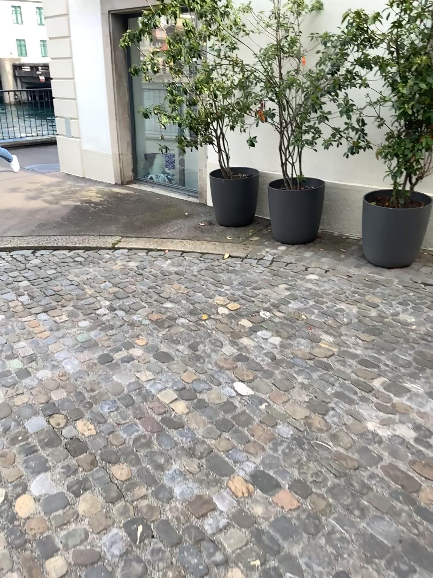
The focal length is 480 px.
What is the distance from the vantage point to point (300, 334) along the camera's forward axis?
3.03 meters

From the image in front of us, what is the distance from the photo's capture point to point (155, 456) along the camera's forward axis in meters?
2.08

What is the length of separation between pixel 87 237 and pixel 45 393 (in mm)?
2676

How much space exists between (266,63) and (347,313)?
2.20m

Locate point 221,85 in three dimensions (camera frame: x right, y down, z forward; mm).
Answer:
(45, -1629, 3979)

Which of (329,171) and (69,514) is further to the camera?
(329,171)

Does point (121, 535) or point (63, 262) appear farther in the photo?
point (63, 262)

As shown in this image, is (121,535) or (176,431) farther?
(176,431)

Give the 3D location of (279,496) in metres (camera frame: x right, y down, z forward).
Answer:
(0.25, 0.82, 1.84)

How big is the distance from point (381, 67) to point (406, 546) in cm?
326

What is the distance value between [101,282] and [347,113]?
234 centimetres

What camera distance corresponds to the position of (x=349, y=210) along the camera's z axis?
4.65 meters

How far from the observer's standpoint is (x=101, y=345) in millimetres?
2982

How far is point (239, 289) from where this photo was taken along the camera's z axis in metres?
3.69

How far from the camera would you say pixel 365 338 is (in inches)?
116

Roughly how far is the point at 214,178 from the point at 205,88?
1.11 meters

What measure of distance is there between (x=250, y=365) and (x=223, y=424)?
524 millimetres

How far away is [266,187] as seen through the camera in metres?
4.99

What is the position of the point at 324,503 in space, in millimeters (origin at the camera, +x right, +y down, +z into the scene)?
(411, 831, 1809)

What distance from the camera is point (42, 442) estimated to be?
2189mm

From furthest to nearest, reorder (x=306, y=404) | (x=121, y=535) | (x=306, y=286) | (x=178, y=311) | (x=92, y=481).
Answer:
(x=306, y=286)
(x=178, y=311)
(x=306, y=404)
(x=92, y=481)
(x=121, y=535)

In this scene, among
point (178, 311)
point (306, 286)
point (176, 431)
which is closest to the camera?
point (176, 431)

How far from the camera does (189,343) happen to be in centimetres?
297
